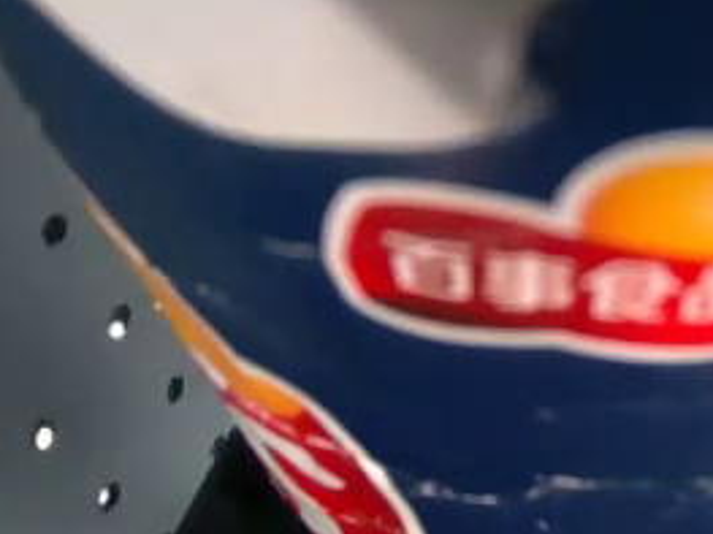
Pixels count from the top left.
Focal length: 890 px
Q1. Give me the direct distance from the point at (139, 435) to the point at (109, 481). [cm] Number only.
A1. 1

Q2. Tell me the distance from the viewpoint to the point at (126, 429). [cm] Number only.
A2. 18

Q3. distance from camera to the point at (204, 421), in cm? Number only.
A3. 20

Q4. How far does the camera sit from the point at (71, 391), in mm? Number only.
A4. 161

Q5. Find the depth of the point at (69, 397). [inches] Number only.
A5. 6

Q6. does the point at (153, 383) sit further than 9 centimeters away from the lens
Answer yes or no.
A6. yes

